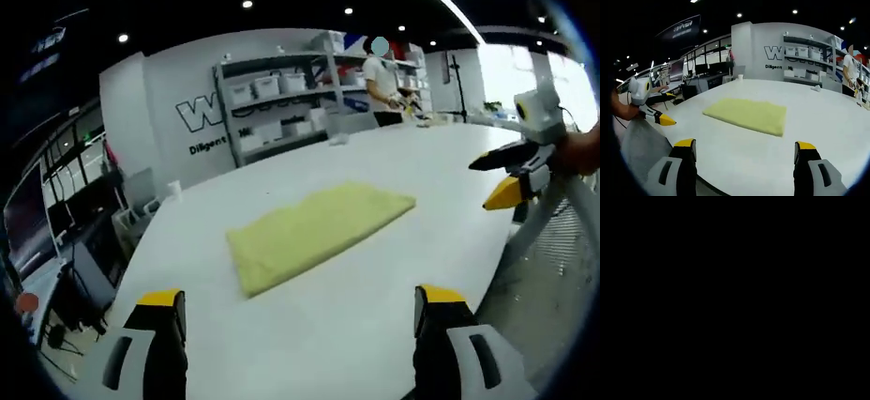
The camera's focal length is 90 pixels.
- Range to the spot at pixel (731, 53)?
- 249.2 centimetres
- Estimate depth: the spot at pixel (779, 85).
- 86.9 centimetres
- The garment at pixel (749, 115) and the spot at pixel (798, 80): distance?
- 253.8 centimetres
